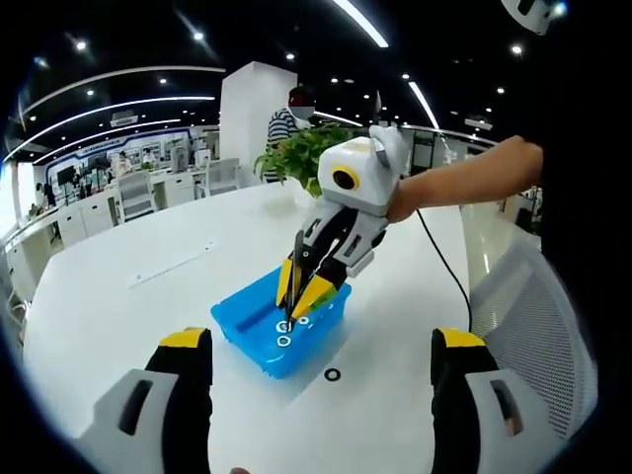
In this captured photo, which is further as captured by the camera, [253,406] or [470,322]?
[470,322]

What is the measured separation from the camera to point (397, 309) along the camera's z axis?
1.056 ft

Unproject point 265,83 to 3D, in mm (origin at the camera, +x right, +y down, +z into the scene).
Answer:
(-910, -2546, 2659)

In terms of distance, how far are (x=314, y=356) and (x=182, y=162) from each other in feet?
11.226

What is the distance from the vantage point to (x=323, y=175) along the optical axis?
19.8 cm

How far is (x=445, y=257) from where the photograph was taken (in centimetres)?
49.1

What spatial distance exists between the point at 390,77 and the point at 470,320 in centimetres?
436.4

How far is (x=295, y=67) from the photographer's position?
9.433 ft

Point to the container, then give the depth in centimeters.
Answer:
[243,317], 27.7 centimeters

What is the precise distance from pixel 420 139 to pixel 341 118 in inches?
95.08

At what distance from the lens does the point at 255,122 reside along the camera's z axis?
2.822m

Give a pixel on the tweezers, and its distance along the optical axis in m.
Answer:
(293, 271), 0.201 m

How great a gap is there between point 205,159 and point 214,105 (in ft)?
7.917

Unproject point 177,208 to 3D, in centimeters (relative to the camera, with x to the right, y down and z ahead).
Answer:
(-68.1, -13.9, 81.8)

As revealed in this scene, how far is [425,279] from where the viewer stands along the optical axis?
1.311 feet

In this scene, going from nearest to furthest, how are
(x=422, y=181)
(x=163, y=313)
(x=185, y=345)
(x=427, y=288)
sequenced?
1. (x=185, y=345)
2. (x=422, y=181)
3. (x=163, y=313)
4. (x=427, y=288)

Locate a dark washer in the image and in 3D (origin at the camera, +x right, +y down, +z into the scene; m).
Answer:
[334,373], at (0.017, 0.165, 0.215)

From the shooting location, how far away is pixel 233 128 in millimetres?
2929

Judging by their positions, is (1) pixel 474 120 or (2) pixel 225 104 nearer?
(2) pixel 225 104

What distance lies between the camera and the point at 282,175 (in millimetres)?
777
